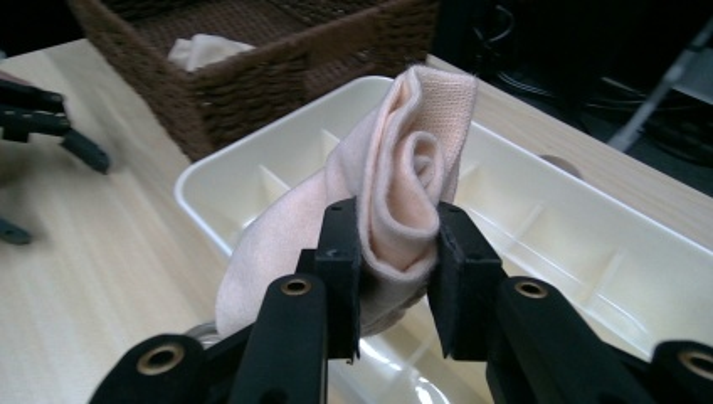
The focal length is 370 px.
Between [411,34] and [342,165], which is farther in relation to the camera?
[411,34]

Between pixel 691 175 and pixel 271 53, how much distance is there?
171.6 cm

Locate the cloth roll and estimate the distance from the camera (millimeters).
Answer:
[404,202], 91 millimeters

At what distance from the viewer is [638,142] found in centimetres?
146.9

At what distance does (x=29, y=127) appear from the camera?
29.3 centimetres

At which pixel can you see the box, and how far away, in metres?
(591, 253), 0.261 metres

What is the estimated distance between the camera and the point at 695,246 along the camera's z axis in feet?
0.70

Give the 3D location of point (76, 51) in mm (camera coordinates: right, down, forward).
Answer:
(-364, -196, 472)

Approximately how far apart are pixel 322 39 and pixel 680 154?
5.732 feet

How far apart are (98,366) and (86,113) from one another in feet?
0.94

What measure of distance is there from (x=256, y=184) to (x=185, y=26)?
1.198 feet

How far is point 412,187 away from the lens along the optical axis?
0.297ft

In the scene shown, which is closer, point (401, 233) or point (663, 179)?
point (401, 233)

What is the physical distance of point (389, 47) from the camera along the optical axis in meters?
0.33

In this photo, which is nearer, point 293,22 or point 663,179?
point 663,179

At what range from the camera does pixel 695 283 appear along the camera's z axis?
0.729 ft

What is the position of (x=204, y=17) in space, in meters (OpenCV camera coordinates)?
(-0.221, -0.268, 0.528)

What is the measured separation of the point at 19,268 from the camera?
270mm

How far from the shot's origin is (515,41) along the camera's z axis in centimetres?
154.2
